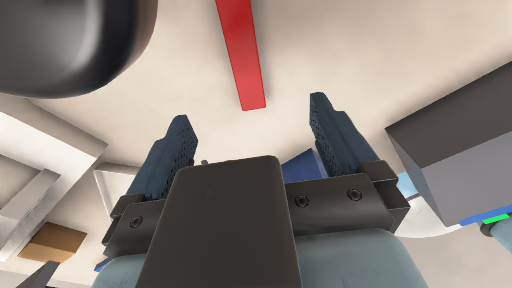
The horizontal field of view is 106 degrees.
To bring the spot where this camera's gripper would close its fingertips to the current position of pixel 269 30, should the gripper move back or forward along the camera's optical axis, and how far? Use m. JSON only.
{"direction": "forward", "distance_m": 0.043}

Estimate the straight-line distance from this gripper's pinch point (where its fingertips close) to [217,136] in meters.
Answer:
0.140

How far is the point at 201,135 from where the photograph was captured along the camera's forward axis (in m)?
0.284

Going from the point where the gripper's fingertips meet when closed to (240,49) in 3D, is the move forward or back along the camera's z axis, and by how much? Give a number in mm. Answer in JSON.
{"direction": "forward", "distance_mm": 37}

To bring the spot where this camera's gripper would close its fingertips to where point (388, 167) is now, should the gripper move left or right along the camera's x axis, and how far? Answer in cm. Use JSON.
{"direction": "right", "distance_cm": 6.1}

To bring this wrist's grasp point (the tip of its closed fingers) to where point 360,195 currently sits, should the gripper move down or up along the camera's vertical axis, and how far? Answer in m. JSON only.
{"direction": "down", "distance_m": 0.037}

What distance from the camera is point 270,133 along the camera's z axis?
0.286 m

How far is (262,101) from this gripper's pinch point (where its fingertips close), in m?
0.082

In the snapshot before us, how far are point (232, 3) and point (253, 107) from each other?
0.104 meters

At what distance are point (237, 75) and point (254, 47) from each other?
0.109 ft

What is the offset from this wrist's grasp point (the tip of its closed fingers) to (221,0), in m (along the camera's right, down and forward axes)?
(-0.025, -0.103, 0.011)

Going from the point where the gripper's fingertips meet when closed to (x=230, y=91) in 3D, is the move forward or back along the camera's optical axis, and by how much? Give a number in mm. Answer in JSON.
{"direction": "forward", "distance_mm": 84}

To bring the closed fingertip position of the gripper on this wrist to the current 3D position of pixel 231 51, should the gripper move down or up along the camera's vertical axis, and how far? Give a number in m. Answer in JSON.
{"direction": "up", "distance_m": 0.072}

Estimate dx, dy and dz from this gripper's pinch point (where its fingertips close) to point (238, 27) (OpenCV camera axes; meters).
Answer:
(-0.011, -0.088, 0.024)

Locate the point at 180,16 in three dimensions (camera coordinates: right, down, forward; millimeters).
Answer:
(-73, -123, 189)

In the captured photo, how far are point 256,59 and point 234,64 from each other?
0.023 meters

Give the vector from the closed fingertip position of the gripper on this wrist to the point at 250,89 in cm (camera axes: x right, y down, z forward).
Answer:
(-0.1, -4.2, 6.4)

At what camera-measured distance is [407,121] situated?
271mm

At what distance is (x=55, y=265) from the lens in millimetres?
261

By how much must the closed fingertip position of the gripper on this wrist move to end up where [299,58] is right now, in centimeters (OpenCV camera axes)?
(5.4, -7.5, 6.2)
